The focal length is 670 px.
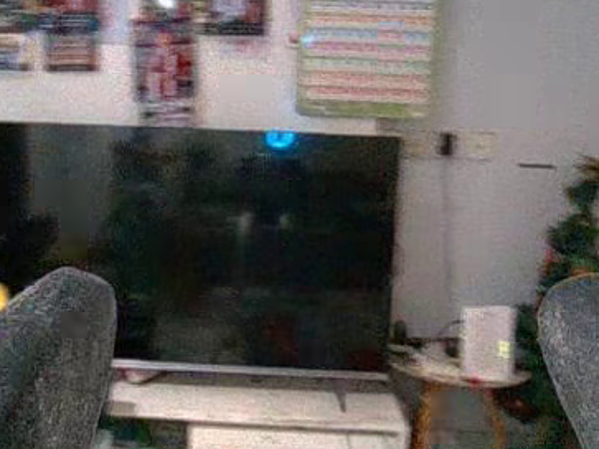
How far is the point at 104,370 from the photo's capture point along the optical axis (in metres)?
0.093

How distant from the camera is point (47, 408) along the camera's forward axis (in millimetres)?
71

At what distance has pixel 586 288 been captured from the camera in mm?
93

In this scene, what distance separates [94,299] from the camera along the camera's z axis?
9.0cm

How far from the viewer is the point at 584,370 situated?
0.294 feet

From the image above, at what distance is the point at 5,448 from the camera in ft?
0.204

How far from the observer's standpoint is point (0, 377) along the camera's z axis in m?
0.066

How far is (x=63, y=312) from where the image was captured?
7.9 centimetres
